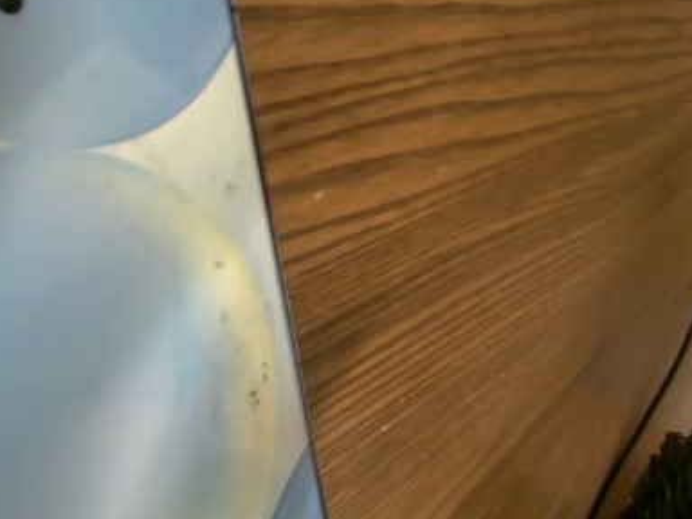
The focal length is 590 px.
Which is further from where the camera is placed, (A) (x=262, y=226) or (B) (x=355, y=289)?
(B) (x=355, y=289)

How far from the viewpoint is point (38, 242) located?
0.073 m

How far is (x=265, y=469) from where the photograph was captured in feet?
0.399

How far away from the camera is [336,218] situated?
0.124 metres

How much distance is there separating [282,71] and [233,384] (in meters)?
0.057

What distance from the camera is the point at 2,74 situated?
66 millimetres

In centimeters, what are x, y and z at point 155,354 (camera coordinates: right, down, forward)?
(-3.0, 1.5, 9.1)

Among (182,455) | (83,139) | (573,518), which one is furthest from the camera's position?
(573,518)

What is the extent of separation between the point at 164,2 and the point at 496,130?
0.327 ft

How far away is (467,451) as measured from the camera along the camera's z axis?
0.677 feet

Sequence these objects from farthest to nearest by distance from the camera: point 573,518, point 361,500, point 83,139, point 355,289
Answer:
point 573,518
point 361,500
point 355,289
point 83,139

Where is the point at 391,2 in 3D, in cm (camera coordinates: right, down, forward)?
(0.9, -5.1, 11.6)

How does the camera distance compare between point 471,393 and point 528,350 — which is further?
point 528,350

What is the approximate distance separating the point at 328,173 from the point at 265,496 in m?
0.069

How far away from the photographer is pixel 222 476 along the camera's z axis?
0.109 meters

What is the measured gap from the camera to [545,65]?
0.536 feet

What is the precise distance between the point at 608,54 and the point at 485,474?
15.5 cm

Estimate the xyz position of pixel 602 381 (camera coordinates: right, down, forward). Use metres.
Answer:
(0.128, 0.061, 0.292)

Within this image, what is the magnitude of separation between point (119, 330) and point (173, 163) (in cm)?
2.6

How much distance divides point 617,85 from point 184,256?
0.558 ft

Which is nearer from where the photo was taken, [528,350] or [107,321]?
[107,321]

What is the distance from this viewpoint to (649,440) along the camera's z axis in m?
0.412

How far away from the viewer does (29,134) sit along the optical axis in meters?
0.069
